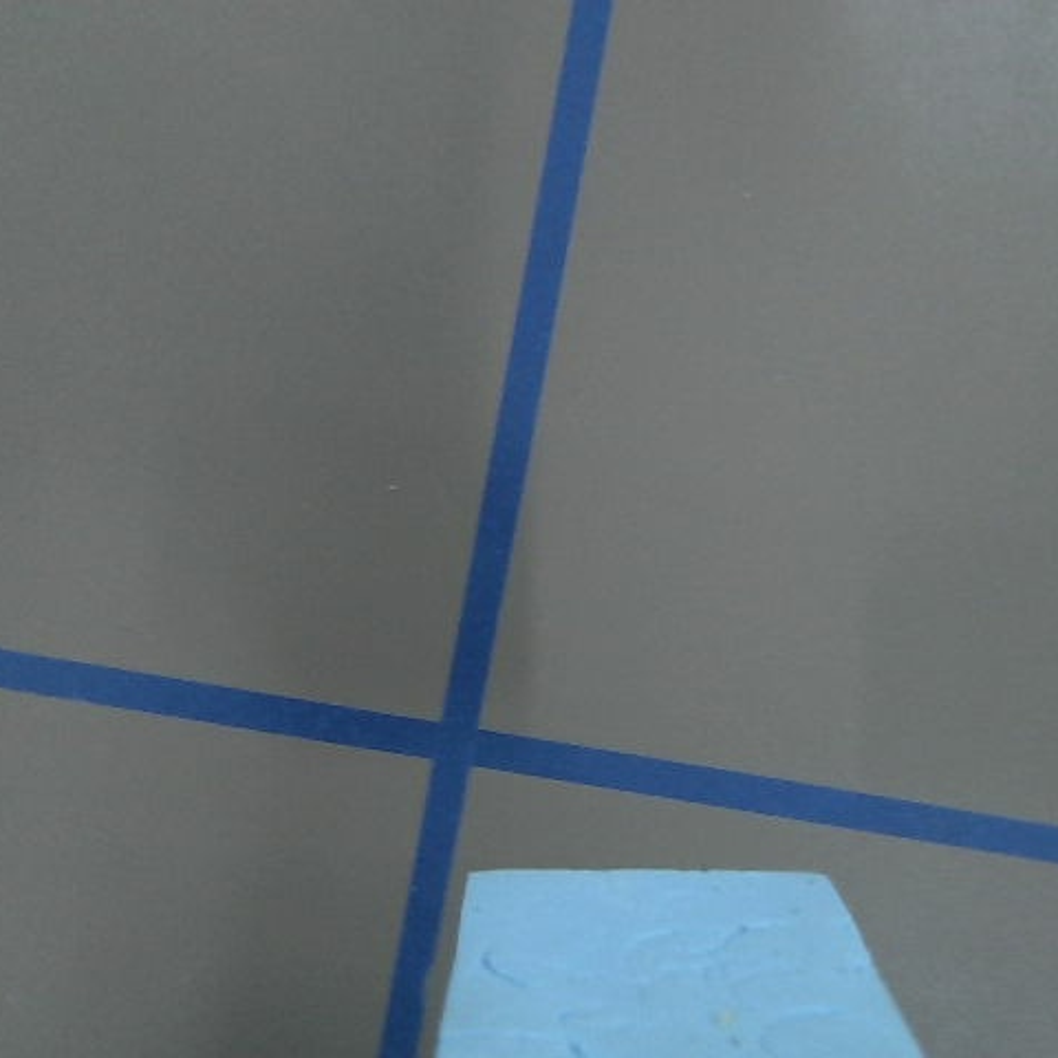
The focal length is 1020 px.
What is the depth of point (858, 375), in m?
0.269
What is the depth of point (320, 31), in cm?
26.0
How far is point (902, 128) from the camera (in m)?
0.267
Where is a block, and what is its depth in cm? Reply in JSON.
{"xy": [580, 964], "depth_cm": 13.7}
